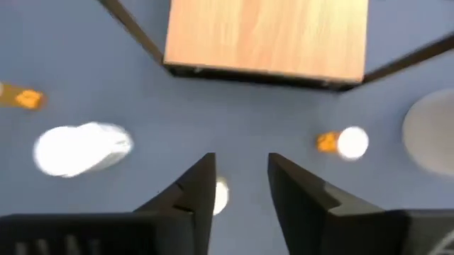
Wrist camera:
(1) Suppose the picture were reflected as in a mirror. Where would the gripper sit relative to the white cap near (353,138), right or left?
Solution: right
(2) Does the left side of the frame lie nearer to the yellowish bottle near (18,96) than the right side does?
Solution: yes
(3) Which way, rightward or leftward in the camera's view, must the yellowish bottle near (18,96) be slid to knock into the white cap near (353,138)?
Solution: rightward
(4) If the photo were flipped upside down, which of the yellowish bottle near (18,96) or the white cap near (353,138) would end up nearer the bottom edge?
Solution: the yellowish bottle
